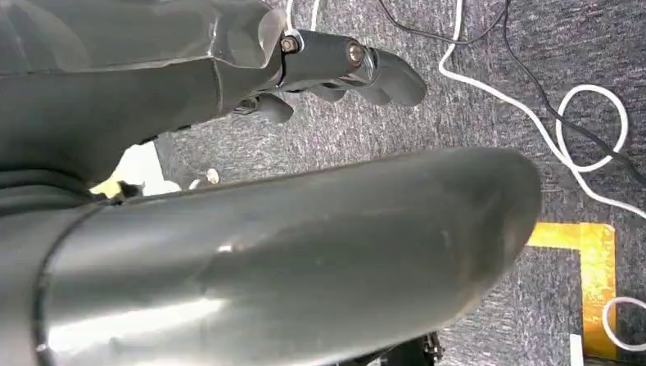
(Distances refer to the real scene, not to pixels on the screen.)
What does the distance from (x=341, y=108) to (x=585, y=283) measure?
0.537 m

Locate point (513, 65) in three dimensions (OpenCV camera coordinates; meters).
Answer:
(0.293, -0.181, 0.528)

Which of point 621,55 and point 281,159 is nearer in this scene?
point 621,55

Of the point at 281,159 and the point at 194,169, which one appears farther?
the point at 194,169

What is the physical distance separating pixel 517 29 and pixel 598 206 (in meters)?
0.294

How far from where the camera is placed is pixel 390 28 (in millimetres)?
627

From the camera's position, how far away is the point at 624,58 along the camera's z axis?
452mm

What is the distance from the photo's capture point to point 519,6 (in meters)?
0.503

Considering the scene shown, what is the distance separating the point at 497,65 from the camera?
0.541m

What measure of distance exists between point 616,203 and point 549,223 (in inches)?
3.64

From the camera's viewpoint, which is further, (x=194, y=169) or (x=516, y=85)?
(x=194, y=169)

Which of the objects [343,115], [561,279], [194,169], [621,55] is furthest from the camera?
[194,169]

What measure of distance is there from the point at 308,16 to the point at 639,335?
0.803 metres

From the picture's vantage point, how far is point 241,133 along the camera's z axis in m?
0.927

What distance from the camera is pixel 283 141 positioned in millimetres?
850

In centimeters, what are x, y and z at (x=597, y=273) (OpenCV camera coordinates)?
(43.6, 14.5, 53.5)

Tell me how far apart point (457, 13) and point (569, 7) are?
0.153 m

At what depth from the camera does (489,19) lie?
0.530 metres

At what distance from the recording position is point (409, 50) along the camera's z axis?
2.029 feet

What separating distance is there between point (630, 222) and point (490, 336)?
32.6 centimetres

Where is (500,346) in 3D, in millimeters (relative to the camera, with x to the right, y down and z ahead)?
(347, 321, 663)

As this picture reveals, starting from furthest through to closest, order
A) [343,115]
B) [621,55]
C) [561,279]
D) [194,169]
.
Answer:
[194,169], [343,115], [561,279], [621,55]
